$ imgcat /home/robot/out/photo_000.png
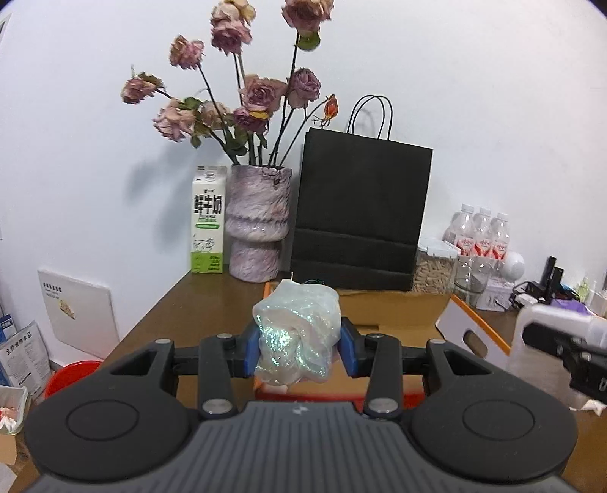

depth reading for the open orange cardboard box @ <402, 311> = 46.8 cm
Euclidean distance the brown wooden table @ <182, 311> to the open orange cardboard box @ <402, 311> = 38.4 cm
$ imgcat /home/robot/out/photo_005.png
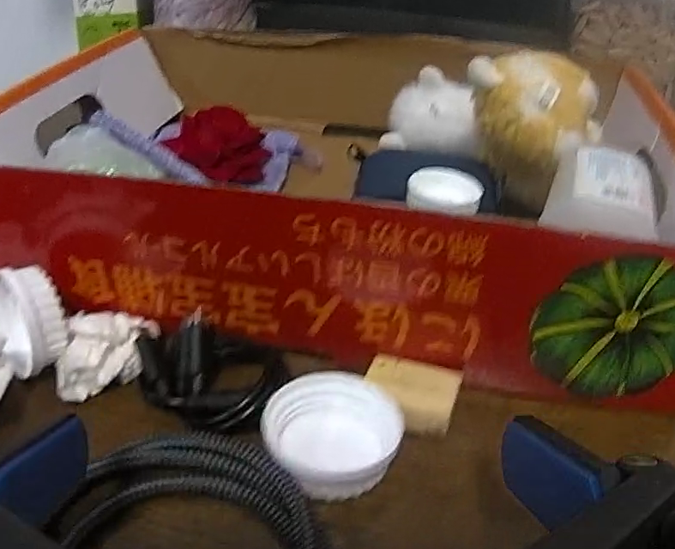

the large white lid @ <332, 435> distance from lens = 18.8 cm
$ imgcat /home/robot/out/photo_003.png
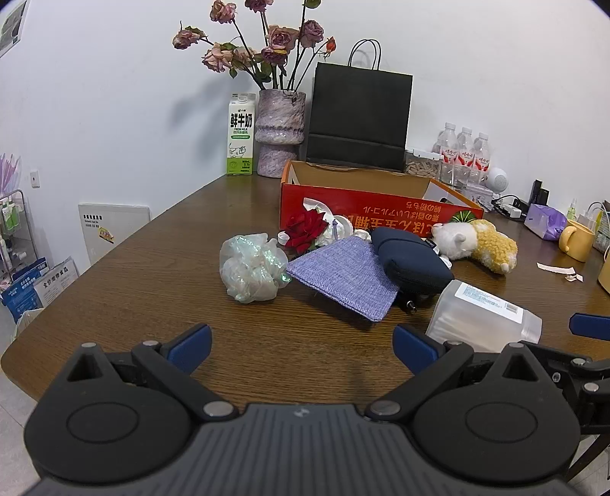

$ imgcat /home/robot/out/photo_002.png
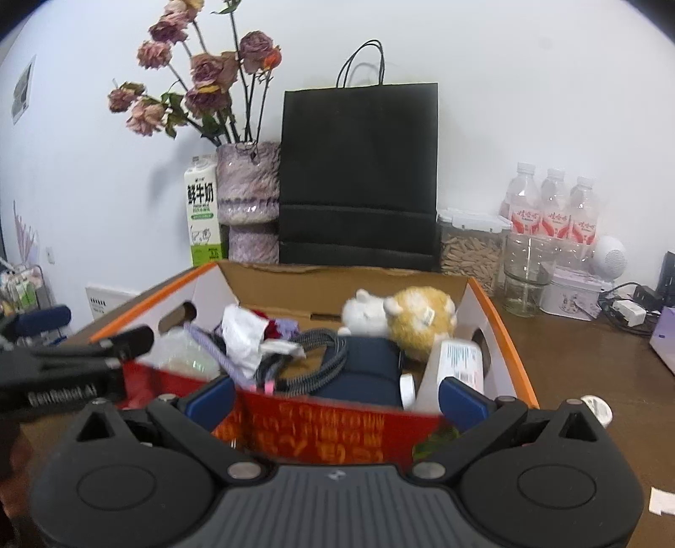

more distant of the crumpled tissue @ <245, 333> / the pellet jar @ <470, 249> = The pellet jar
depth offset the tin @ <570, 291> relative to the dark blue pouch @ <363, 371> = 14.2 cm
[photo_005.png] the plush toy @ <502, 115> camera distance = 27.0 cm
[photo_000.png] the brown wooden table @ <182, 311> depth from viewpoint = 45.5 cm
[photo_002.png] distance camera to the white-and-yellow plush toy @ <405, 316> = 24.6 cm
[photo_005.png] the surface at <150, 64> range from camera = 41.9 cm
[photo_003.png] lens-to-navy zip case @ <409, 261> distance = 25.1 cm
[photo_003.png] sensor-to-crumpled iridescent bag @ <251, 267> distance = 24.1 cm
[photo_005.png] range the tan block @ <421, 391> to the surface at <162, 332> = 10.4 cm
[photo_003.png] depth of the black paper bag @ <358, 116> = 67.1 cm
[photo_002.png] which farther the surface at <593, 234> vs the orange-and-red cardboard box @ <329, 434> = The surface at <593, 234>
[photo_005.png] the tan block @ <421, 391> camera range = 20.9 cm
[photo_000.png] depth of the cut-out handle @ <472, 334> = 38.2 cm
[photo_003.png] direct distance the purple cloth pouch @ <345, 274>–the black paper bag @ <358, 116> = 56.1 cm
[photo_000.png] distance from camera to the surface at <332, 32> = 53.0 cm
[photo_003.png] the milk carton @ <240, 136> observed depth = 73.1 cm
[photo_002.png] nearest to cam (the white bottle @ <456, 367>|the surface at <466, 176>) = The white bottle @ <456, 367>
